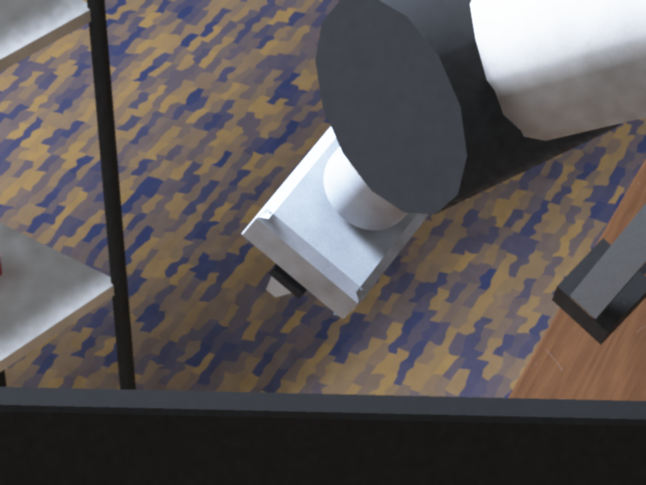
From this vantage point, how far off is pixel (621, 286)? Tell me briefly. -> From the lens, pixel (621, 286) is about 1.15 m away.
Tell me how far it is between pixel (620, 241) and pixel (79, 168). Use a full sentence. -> The real-world distance between pixel (620, 241) and pixel (79, 168) is approximately 1.91 m.
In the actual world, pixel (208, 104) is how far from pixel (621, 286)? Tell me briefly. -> The distance separating pixel (208, 104) and pixel (621, 286) is roughly 2.01 m.
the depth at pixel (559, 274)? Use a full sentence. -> From the look of it, pixel (559, 274) is 2.78 m from the camera.
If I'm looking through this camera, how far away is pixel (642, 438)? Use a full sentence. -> The distance between the camera and pixel (642, 438) comes out to 0.47 m.
